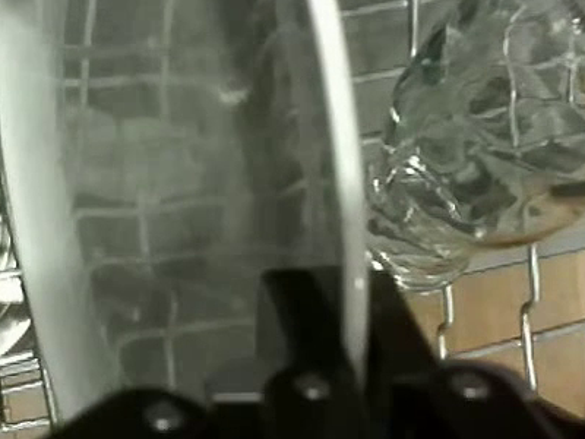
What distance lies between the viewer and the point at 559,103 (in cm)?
31.3

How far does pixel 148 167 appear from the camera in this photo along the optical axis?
0.23 meters

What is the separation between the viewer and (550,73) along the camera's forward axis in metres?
0.31

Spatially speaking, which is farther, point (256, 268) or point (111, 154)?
point (111, 154)

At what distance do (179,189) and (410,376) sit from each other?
9.6 centimetres

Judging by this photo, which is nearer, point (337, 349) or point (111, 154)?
point (337, 349)

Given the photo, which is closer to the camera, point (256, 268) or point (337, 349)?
point (337, 349)

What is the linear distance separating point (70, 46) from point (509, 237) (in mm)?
181

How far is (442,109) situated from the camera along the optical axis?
0.35 metres

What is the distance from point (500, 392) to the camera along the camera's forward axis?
0.13 meters

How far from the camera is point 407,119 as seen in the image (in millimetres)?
374

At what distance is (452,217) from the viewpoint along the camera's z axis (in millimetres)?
371

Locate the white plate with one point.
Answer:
[165,53]

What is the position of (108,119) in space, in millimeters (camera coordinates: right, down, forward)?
(-42, -23, 241)

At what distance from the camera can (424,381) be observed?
0.14m

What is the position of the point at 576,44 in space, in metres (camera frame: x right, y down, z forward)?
(0.075, -0.047, 0.302)

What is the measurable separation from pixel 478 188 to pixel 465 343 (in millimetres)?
169
